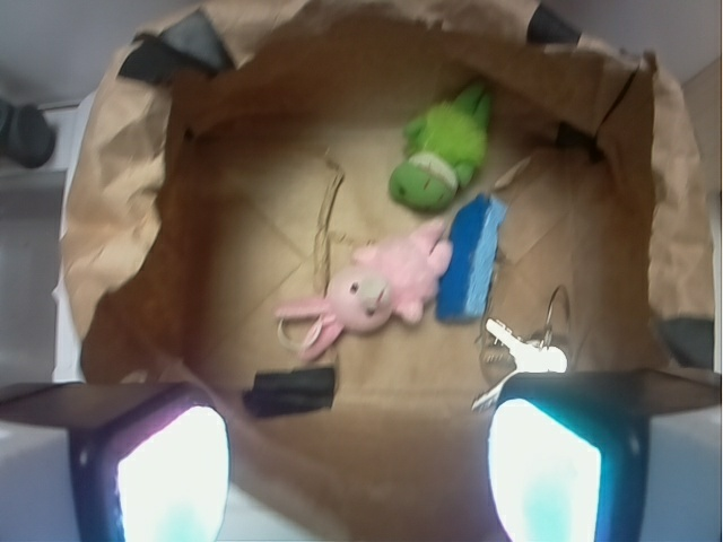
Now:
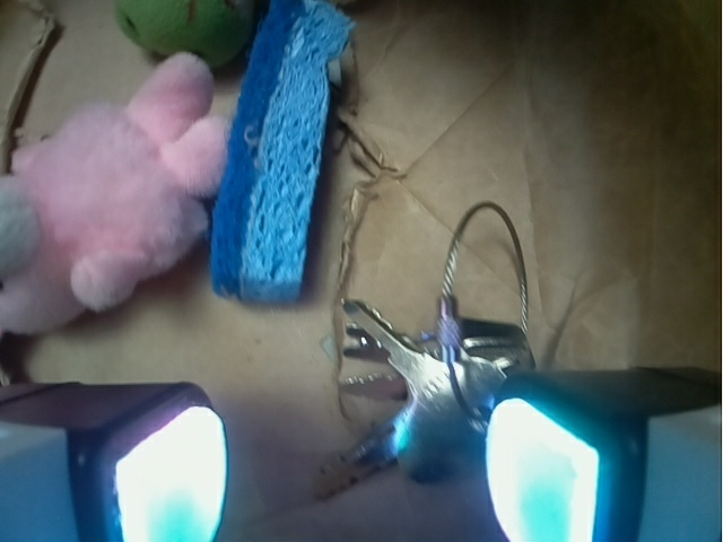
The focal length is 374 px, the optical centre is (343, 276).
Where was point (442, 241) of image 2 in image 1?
[531, 296]
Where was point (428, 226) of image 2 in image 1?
[525, 289]
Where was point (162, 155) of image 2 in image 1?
[427, 260]
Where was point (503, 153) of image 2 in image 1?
[560, 255]
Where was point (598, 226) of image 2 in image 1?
[603, 293]
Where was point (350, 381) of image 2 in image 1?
[488, 359]
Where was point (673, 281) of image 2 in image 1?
[634, 320]
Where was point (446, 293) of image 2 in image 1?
[532, 320]
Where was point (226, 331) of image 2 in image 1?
[432, 334]
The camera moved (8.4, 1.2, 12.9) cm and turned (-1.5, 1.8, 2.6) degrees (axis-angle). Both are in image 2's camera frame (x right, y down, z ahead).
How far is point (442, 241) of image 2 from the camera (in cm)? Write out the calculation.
In image 1: (531, 296)
Lens distortion: small
Corrected for the turn = (531, 296) rotated by (1.5, -1.8, -2.6) degrees = (517, 278)
Disparity in x = 517 - 442 = 75 px
Pixels from centre = 517 - 343 = 174 px
Depth = (focal length * move right - pixels from centre * move ahead) / disparity = (374 * 8.4 - 174 * 12.9) / 75 = (3141.6 - 2244.6) / 75 = 897 / 75 = 12.0 cm
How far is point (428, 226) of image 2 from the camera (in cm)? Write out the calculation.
In image 1: (525, 289)
Lens distortion: small
Corrected for the turn = (525, 289) rotated by (1.5, -1.8, -2.6) degrees = (511, 271)
Disparity in x = 511 - 428 = 83 px
Pixels from centre = 511 - 343 = 168 px
Depth = (focal length * move right - pixels from centre * move ahead) / disparity = (374 * 8.4 - 168 * 12.9) / 83 = (3141.6 - 2167.2) / 83 = 974.4 / 83 = 11.7 cm
